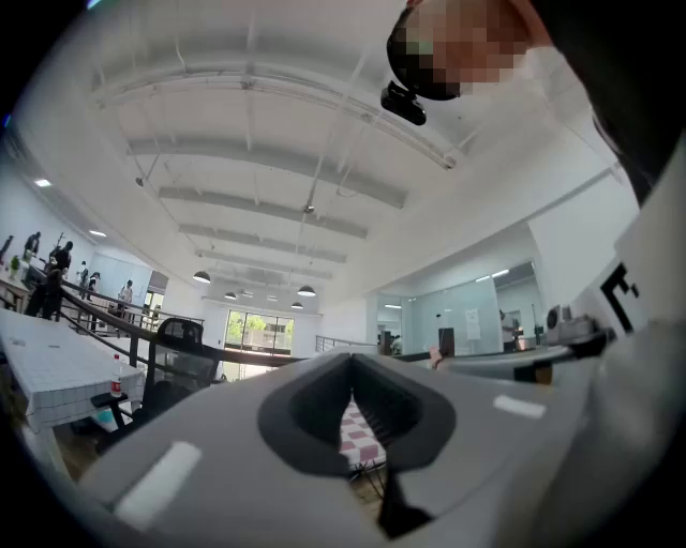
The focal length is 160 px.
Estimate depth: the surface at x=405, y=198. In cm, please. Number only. 280.7
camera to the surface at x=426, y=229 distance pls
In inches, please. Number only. 93.5
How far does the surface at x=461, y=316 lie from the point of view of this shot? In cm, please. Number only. 328.3
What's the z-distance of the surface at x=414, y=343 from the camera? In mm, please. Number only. 4351
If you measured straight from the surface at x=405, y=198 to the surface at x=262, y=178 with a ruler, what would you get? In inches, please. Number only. 106.7
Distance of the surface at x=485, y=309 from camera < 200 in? yes
